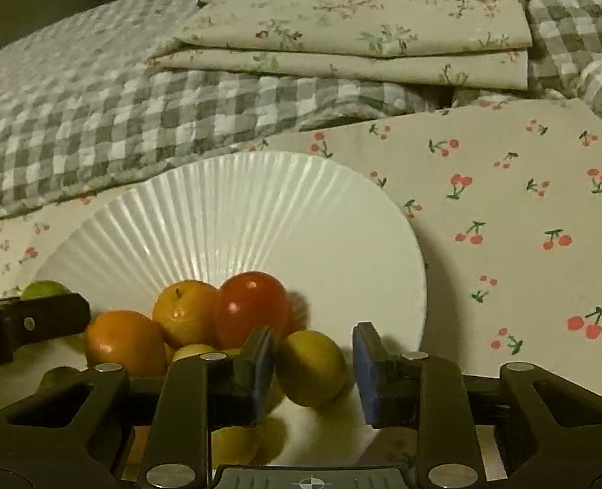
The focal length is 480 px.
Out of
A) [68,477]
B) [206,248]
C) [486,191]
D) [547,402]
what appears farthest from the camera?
[206,248]

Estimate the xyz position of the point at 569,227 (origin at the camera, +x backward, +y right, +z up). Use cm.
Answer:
(-19.7, 12.3, 0.7)

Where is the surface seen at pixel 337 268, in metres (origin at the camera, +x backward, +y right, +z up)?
(-0.216, 0.016, -0.011)

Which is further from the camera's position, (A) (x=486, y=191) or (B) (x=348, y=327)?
(A) (x=486, y=191)

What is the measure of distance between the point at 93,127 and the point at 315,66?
0.622ft

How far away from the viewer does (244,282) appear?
0.665ft

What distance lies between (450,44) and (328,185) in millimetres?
148

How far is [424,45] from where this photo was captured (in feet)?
0.992

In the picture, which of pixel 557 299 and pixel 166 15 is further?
pixel 166 15

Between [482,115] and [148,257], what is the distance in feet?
0.698

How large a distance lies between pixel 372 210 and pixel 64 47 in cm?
58.6

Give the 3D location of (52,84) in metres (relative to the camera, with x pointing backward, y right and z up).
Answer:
(-0.422, -0.253, 0.158)

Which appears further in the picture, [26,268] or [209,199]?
[26,268]

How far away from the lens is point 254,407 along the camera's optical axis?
0.309 feet

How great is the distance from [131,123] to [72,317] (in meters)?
0.186

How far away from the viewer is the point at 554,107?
0.832ft

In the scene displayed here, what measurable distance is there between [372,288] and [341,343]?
2.6 cm

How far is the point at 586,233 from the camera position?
19.0 cm

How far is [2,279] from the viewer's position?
320 mm

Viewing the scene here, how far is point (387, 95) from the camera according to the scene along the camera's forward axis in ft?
0.991

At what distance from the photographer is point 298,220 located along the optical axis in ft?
0.796

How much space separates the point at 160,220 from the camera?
0.271 metres

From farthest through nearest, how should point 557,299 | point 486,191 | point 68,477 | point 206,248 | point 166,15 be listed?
1. point 166,15
2. point 206,248
3. point 486,191
4. point 557,299
5. point 68,477
